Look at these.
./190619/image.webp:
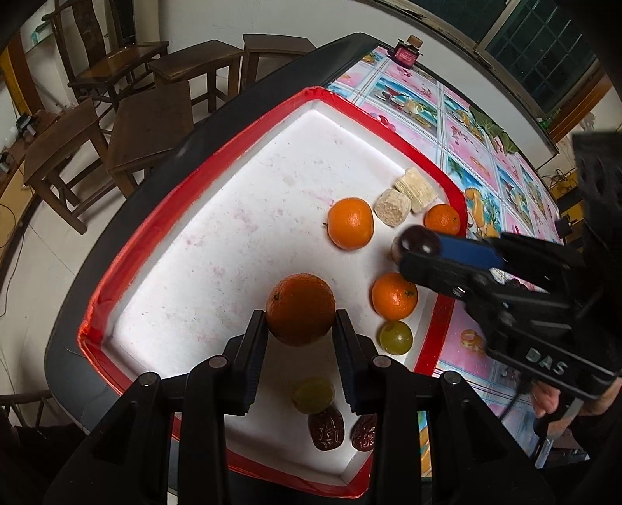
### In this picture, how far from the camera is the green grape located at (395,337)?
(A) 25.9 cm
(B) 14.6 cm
B

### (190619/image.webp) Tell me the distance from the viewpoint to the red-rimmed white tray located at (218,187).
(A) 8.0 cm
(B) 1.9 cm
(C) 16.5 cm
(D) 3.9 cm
C

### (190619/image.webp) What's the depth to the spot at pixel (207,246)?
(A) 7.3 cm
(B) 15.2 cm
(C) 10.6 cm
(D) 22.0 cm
B

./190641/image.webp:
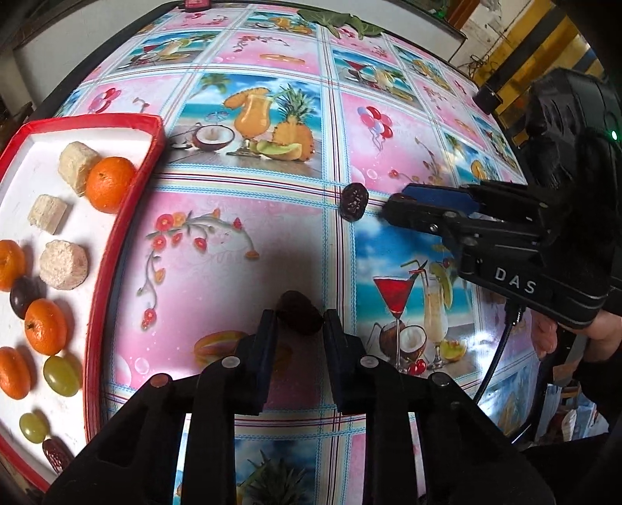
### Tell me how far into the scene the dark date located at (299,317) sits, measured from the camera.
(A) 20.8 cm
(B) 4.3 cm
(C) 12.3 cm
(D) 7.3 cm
C

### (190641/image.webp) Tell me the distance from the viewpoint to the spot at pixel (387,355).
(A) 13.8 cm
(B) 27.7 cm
A

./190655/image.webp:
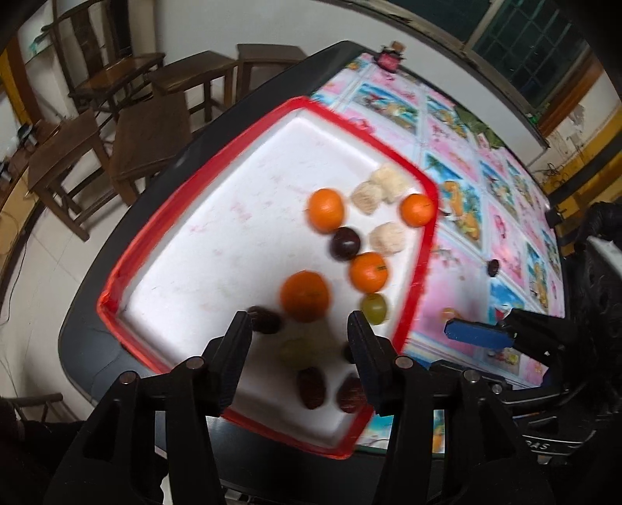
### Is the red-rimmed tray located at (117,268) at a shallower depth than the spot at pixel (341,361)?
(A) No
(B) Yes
B

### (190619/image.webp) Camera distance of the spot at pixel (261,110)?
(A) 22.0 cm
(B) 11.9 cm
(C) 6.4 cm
A

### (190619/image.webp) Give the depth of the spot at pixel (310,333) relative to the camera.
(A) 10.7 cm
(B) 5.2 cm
A

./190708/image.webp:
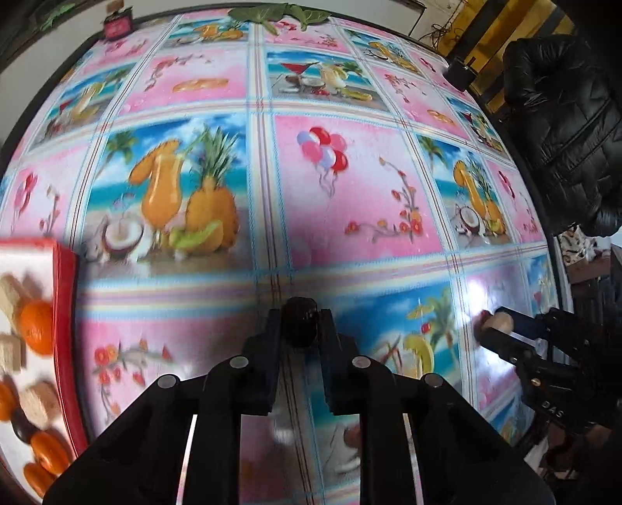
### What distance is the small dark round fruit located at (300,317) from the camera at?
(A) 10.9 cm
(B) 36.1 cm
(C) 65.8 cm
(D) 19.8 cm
A

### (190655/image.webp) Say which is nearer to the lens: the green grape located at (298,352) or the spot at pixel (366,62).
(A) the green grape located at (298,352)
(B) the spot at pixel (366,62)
A

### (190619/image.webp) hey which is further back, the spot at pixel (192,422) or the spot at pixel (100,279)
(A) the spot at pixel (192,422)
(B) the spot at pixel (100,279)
B

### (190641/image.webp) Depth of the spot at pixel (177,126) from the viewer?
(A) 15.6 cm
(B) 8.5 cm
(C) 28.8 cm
A

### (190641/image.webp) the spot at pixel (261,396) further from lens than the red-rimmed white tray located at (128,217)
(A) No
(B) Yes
A

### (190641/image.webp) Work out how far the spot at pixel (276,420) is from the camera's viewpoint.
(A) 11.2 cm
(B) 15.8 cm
A

